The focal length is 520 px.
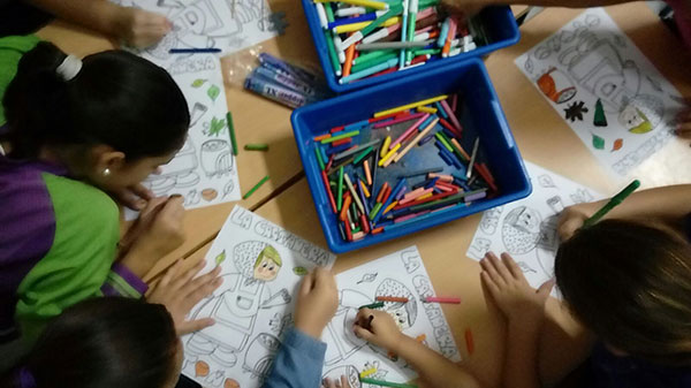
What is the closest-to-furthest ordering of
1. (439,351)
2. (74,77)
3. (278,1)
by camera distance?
(74,77) → (439,351) → (278,1)

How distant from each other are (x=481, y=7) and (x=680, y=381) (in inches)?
26.3

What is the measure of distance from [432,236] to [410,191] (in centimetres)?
9

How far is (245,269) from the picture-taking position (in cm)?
86

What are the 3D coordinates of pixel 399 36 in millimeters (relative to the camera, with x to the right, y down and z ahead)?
(98, -290, 947)

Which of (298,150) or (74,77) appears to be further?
(298,150)

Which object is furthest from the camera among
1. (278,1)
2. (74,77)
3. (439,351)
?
(278,1)

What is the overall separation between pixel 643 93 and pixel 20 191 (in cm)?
106

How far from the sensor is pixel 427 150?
0.93 metres

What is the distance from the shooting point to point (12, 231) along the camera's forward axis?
71cm

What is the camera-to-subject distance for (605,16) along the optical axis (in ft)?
3.30

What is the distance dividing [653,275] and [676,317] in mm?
58

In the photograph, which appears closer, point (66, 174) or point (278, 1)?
point (66, 174)

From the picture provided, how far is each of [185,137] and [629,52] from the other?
2.75 feet

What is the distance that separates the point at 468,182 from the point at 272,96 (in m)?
0.38

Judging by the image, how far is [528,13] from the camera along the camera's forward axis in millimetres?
1009

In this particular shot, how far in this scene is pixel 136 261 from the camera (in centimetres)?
85

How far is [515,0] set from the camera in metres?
0.91

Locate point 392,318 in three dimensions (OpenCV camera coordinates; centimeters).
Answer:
(8, 21, 85)

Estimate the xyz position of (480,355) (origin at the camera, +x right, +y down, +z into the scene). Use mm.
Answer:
(223, 266, 850)

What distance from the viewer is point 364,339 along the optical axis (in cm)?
84

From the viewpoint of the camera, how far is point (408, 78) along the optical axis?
0.87 meters

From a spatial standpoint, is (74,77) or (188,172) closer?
(74,77)
